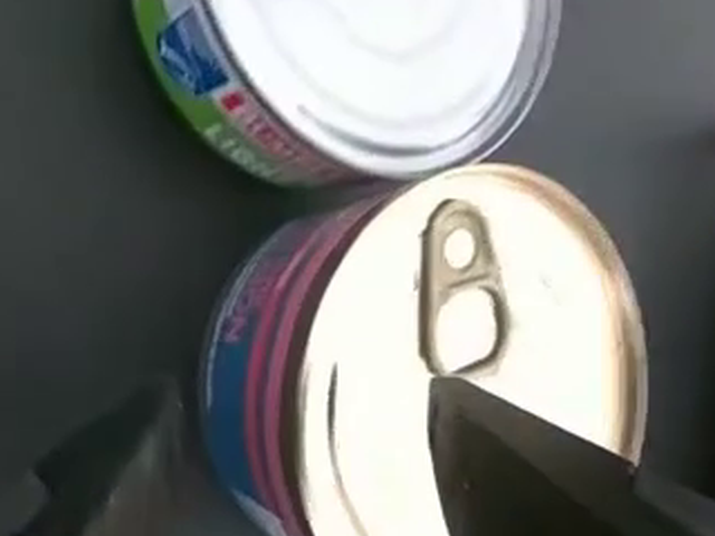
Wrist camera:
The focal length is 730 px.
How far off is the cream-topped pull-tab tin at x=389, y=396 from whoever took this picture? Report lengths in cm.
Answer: The cream-topped pull-tab tin at x=389, y=396 sits about 11.7 centimeters away.
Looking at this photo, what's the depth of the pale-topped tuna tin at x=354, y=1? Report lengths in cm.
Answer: 12.6 centimeters, roughly.
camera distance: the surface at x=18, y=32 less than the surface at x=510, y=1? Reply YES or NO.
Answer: YES.
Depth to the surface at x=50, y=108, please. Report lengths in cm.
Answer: It's roughly 12.3 centimeters from the lens.
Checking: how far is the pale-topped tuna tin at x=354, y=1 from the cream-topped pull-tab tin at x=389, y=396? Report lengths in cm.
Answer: It's about 6.7 centimeters.
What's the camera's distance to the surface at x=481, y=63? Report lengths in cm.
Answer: About 14.4 centimeters.
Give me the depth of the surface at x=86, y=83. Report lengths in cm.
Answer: The surface at x=86, y=83 sits about 12.7 centimeters away.
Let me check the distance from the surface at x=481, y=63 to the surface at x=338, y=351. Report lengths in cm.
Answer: The distance is about 6.6 centimeters.
